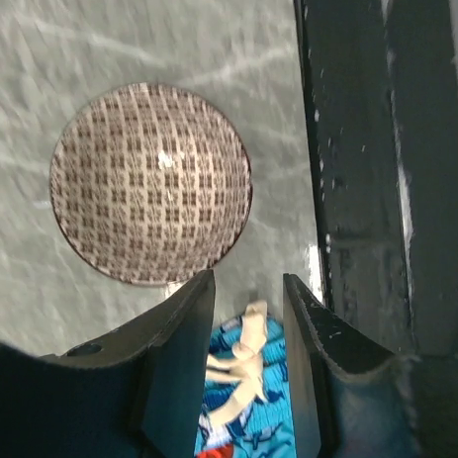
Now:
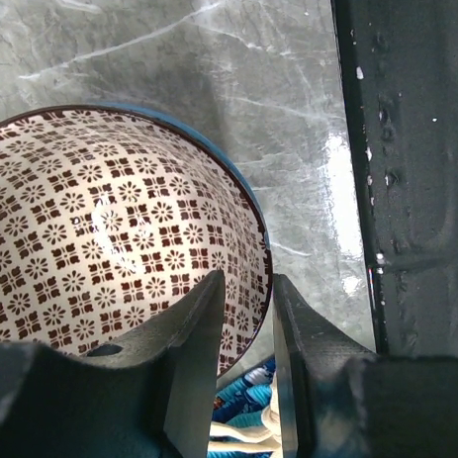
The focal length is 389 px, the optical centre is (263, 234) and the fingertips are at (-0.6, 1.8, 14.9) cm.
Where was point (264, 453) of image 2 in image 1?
[232, 382]
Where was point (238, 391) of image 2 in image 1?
[216, 337]
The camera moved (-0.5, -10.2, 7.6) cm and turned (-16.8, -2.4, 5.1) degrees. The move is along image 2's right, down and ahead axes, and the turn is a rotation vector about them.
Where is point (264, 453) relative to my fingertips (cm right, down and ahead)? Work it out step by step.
In image 1: (232, 382)
Lens distortion: small
Without the rotation = (232, 382) rotated by (16.8, 2.4, -5.1) degrees = (257, 263)
Parallax in y = 263 − 453 = -190 px
Pixels from centre = 263 − 234 = 29 px
Depth = (focal length × move down − pixels from centre × move ahead) ÷ parallax = (389 × (-10.2) − 29 × 7.6) ÷ (-190) = (-3967.8 − 220.4) ÷ (-190) = -4188.2 ÷ (-190) = 22.0 cm
Right of the camera ≈ 0.0 cm
Down from the camera ≈ 12.5 cm
Offset = (right, down, depth) − fingertips = (0.0, 12.5, 22.0) − (-0.6, 1.8, 14.9) = (0.6, 10.7, 7.1) cm
Between the fingers? no
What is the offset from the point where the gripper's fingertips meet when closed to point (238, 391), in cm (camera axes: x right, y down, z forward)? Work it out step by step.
In image 1: (216, 337)
Lens distortion: small
Without the rotation = (216, 337) rotated by (16.8, 2.4, -5.1) degrees = (238, 223)
Parallax in y = 223 − 391 = -168 px
Pixels from centre = 223 − 234 = -11 px
Depth = (focal length × move down − pixels from centre × move ahead) ÷ parallax = (389 × (-10.2) − (-11) × 7.6) ÷ (-168) = (-3967.8 − (-83.6)) ÷ (-168) = -3884.2 ÷ (-168) = 23.1 cm
Right of the camera = (x − centre x) × depth ÷ focal length = (238 − 263) × 23.1 ÷ 389 = -1.5 cm
Down from the camera = (y − centre y) × depth ÷ focal length = (391 − 234) × 23.1 ÷ 389 = 9.3 cm
Offset = (right, down, depth) − fingertips = (-1.5, 9.3, 23.1) − (-0.6, 1.8, 14.9) = (-0.9, 7.5, 8.2) cm
Between the fingers? no
